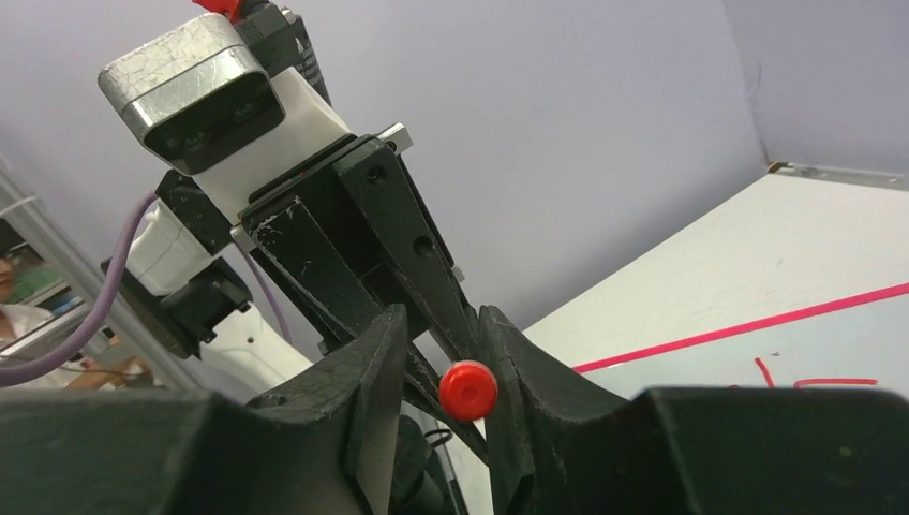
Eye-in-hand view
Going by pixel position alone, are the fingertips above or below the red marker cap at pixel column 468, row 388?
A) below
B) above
B

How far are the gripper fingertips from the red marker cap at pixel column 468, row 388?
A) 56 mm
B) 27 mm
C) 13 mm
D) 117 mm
A

